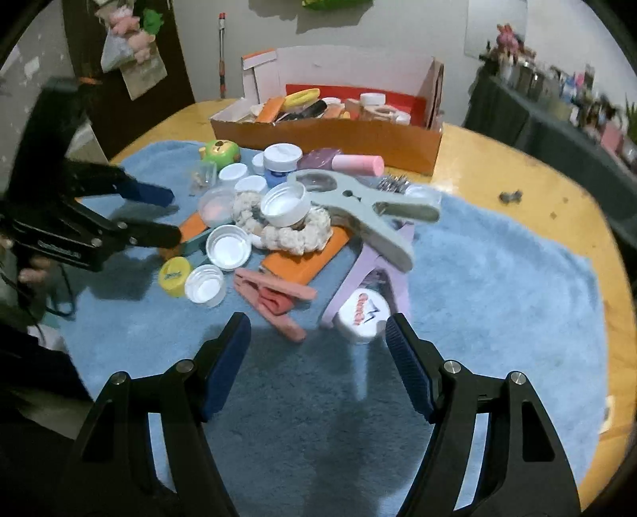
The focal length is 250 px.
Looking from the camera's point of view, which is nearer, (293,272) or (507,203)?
(293,272)

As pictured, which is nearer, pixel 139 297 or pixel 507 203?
pixel 139 297

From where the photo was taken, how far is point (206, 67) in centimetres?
117.4

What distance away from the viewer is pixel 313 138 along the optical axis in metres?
0.237

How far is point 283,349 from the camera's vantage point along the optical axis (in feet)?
0.438

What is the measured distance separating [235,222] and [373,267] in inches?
4.07

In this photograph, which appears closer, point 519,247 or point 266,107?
point 519,247

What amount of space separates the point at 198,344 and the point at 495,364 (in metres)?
0.189

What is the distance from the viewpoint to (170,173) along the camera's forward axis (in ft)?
0.884

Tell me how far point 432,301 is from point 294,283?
8.9cm

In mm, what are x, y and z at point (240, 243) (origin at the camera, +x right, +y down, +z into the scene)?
(-53, -7, 165)

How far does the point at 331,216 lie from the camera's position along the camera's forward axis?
6.39 inches

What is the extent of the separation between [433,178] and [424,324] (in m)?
0.169

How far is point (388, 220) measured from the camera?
0.164m

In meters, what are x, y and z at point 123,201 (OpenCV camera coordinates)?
(-0.259, -0.070, 0.249)

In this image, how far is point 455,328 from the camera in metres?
0.131

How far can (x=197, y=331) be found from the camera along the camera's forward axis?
5.60 inches

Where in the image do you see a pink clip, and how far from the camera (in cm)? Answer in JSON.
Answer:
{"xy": [274, 298], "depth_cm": 13.6}
